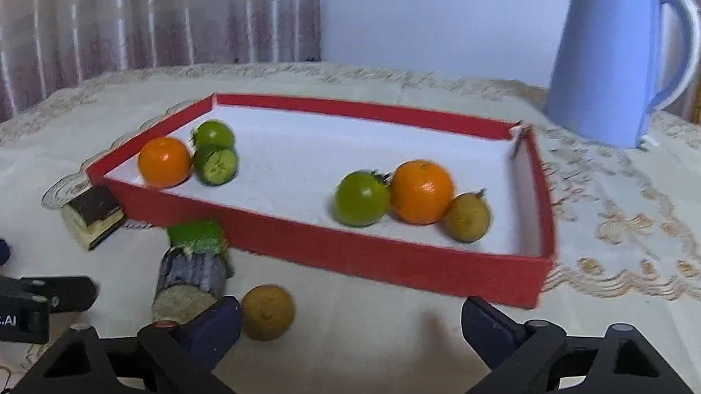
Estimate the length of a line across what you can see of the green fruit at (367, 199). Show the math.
Real size ~ 3.3 cm
Edge pixels: (334, 199), (389, 199)
Size in the image = 389 - 334 = 55 px
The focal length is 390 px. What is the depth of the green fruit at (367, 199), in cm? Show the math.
Distance from the camera = focal length * real size / size in the image = 390 * 3.3 / 55 = 23.4 cm
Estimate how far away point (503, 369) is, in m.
0.068
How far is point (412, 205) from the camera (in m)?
0.226
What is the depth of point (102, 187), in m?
0.219
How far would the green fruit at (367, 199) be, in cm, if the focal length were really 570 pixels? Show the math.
Distance from the camera = focal length * real size / size in the image = 570 * 3.3 / 55 = 34.2 cm
